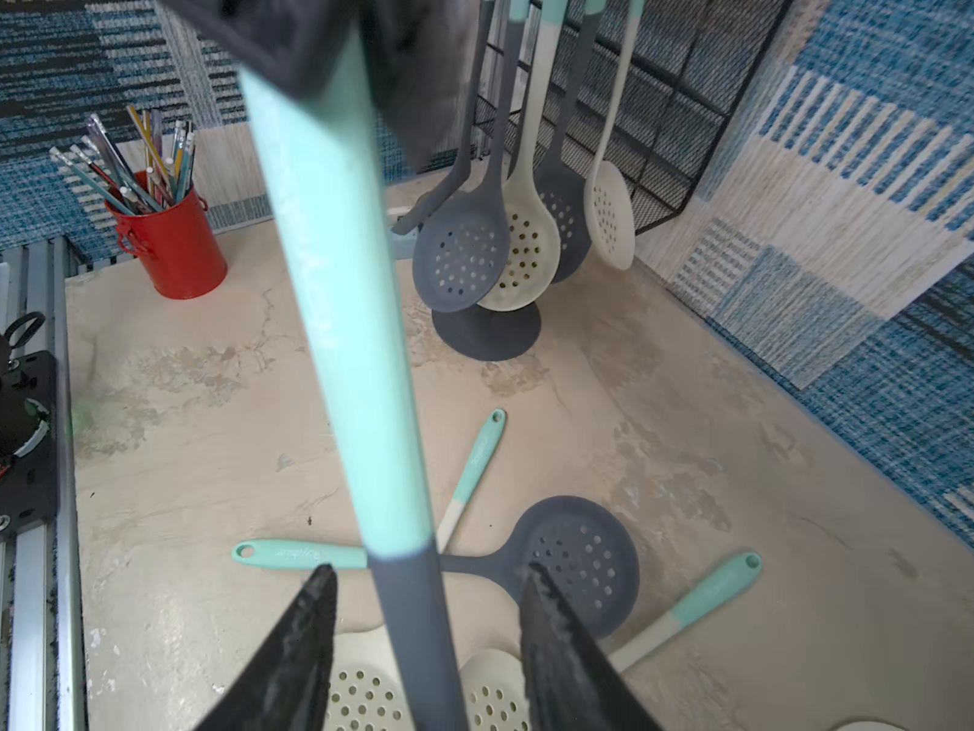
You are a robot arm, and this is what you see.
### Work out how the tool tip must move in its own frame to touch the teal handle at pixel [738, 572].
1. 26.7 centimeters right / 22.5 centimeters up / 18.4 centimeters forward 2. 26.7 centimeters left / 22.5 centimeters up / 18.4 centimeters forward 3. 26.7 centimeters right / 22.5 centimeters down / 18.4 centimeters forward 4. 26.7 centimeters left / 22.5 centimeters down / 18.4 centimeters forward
3.

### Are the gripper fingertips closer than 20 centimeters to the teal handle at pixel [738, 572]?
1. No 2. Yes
1.

